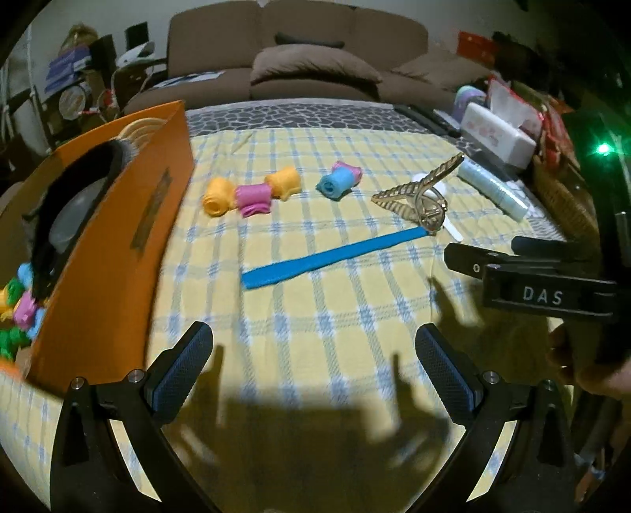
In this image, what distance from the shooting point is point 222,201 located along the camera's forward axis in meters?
0.205

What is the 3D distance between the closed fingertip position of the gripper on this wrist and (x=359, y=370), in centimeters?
4.5

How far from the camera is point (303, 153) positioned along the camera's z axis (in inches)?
11.92

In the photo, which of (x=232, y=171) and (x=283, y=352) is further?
(x=232, y=171)

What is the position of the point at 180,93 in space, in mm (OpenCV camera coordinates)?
(-537, -646, 715)

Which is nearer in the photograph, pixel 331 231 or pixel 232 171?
pixel 331 231

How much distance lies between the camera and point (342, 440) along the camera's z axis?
0.106 m

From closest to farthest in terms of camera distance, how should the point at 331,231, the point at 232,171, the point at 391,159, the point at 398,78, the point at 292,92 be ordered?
the point at 331,231 → the point at 232,171 → the point at 391,159 → the point at 292,92 → the point at 398,78

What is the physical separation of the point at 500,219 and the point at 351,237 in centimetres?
21.7

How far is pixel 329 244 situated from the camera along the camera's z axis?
0.201 meters

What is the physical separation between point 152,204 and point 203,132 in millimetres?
274

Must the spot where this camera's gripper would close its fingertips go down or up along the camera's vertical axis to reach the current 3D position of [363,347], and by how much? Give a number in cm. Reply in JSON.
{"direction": "down", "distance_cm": 2.4}

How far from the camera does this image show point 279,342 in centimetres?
14.4

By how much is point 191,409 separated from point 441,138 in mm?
545

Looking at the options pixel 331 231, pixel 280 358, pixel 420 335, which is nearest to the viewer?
pixel 420 335

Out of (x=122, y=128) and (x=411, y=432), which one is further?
(x=122, y=128)

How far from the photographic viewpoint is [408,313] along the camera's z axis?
0.529 ft

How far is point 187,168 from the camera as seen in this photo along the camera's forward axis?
24.0 centimetres

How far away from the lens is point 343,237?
0.207m

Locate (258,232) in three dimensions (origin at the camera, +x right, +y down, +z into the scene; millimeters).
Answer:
(-48, -19, 205)

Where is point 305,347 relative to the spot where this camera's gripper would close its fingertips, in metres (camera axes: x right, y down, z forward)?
(-0.005, 0.022, 0.013)

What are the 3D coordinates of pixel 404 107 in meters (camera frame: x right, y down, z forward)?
(0.224, -0.366, 0.502)

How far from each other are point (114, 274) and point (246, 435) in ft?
0.369

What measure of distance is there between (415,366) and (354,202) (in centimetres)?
16.6

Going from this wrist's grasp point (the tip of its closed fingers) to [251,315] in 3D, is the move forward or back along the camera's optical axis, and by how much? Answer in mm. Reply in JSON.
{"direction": "forward", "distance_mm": 23}

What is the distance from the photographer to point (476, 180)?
0.279 meters

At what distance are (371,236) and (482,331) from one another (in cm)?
12.6
